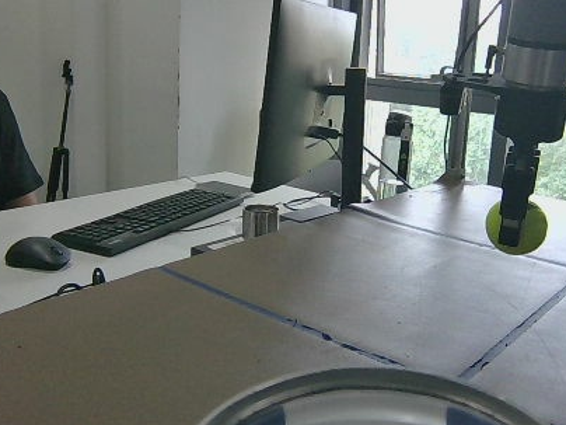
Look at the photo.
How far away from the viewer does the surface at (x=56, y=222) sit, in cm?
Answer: 132.2 centimeters
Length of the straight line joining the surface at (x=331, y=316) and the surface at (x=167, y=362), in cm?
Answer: 18.9 centimeters
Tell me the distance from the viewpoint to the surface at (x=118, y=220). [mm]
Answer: 1294 millimeters
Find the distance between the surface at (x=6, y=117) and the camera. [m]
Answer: 1.508 meters
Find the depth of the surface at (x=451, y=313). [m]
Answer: 0.717 meters
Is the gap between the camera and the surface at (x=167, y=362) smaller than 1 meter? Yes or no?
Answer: yes
